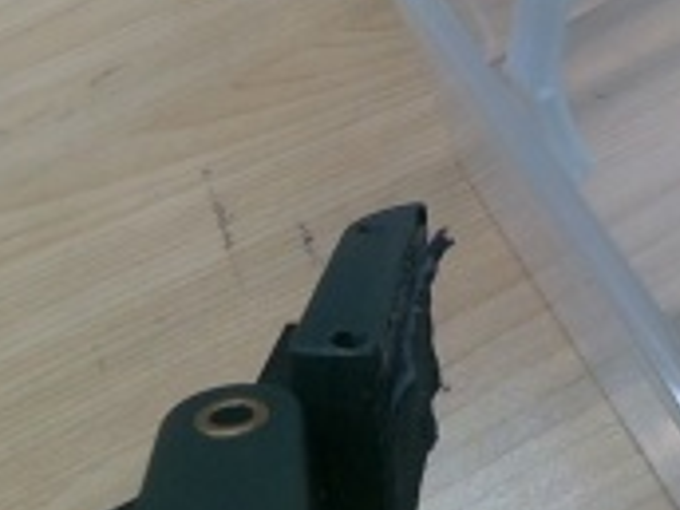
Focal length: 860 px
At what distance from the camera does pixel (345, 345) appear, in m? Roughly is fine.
I'd say 0.08 metres.
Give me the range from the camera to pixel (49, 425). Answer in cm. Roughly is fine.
The depth is 24 centimetres.
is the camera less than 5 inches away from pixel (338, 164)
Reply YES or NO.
NO.
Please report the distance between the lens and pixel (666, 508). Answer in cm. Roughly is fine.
Roughly 18 centimetres from the viewpoint.
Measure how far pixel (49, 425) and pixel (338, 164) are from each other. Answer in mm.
That's roughly 103 millimetres.
